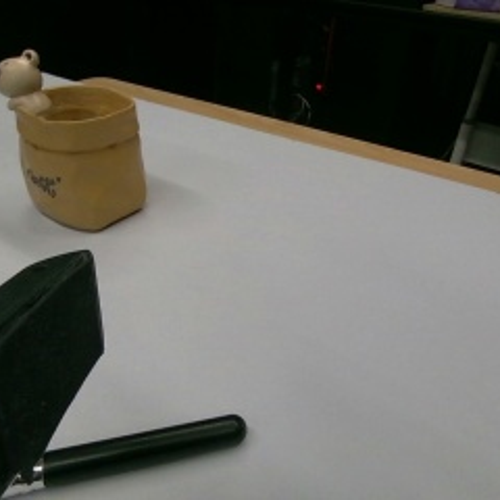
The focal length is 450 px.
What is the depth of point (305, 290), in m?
0.26
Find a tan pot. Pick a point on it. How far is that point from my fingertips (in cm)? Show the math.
Where the fingertips would meet: at (309, 276), depth ≈ 11.2 cm
Tan pot: at (80, 140), depth ≈ 26.8 cm
Forward = object depth - fingertip depth = 26.8 - 11.2 = 15.6 cm
Right of the fingertips ≈ -12.4 cm
Down from the fingertips ≈ -7.1 cm
Straight-line distance = √(forward² + right² + down²) = √(15.6² + (-12.4)² + (-7.1)²) = 21.2 cm
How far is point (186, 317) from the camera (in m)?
0.24
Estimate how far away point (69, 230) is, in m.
0.30
